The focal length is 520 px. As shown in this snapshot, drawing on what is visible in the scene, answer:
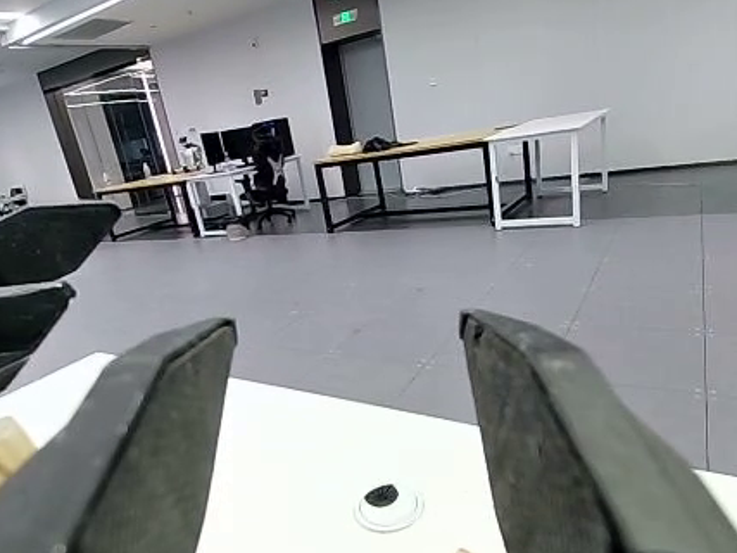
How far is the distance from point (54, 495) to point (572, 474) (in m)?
0.06

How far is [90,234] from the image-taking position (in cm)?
22.4

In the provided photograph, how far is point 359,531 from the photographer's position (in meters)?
0.38

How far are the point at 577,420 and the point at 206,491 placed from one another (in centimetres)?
5.8

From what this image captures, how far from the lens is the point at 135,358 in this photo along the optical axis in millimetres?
76

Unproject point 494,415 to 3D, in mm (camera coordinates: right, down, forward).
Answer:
(20, 23, 86)

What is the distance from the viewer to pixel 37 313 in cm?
15.5

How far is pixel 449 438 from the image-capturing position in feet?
1.50

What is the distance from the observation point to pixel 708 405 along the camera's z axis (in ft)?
4.41

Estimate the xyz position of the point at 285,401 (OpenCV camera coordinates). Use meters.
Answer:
(-0.089, 0.134, 0.564)

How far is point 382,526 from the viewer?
1.236 feet

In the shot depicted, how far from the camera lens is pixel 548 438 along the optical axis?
66mm

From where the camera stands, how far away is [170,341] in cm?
8.2

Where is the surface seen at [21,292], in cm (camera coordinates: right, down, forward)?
(-10.2, 0.5, 15.4)
